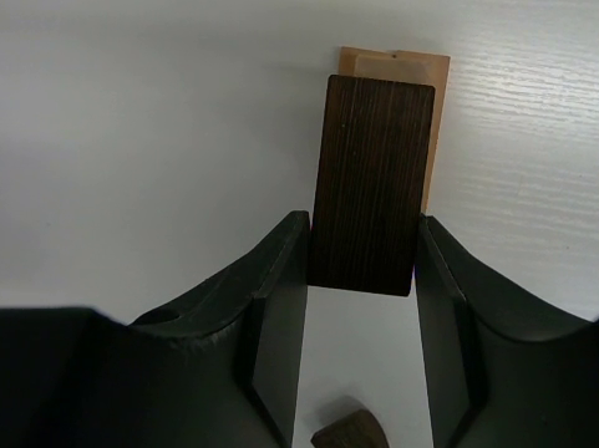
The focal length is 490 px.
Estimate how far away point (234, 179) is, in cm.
25.3
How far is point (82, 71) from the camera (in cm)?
25.3
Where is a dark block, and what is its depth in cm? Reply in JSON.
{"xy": [376, 125], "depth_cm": 13.3}
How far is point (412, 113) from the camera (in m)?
0.132
